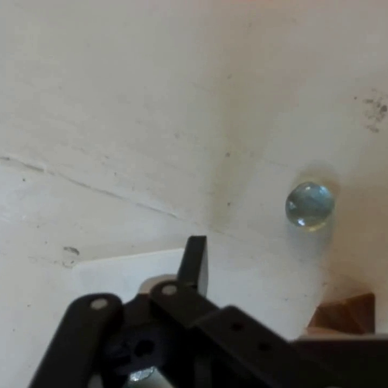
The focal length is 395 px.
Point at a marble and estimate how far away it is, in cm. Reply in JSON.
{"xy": [310, 206], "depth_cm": 16.2}
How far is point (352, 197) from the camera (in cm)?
16.3
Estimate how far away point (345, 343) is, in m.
0.095
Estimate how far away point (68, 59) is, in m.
0.150
